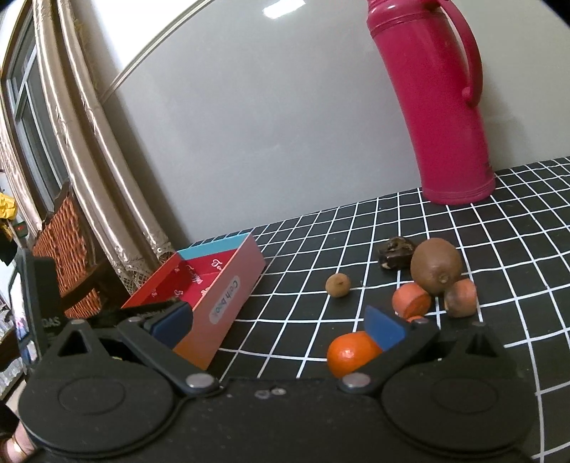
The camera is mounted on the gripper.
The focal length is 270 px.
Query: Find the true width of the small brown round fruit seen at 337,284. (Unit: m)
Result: 0.028 m.
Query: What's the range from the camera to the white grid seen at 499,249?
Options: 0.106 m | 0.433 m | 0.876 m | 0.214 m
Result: 0.214 m
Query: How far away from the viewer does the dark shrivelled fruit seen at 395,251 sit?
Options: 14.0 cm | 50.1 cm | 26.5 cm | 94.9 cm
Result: 26.5 cm
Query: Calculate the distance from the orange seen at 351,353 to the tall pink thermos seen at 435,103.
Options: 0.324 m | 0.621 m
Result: 0.324 m
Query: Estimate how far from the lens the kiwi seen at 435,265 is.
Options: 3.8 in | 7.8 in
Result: 7.8 in
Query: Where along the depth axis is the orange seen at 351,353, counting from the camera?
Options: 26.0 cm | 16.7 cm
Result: 16.7 cm
